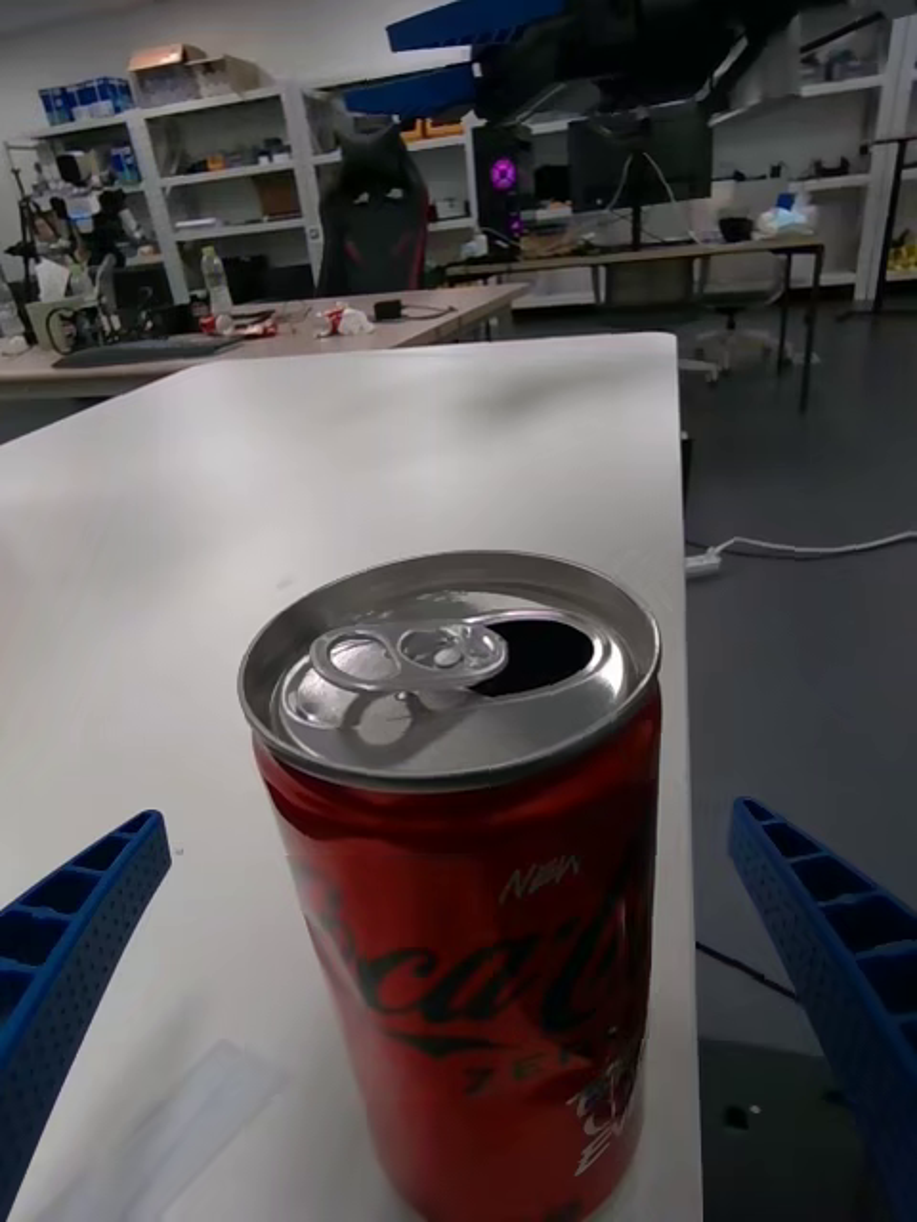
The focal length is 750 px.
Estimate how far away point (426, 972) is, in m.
0.089
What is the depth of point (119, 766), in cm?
25.0
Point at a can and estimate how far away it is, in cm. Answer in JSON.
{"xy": [467, 804], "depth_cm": 7.8}
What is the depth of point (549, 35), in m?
0.437
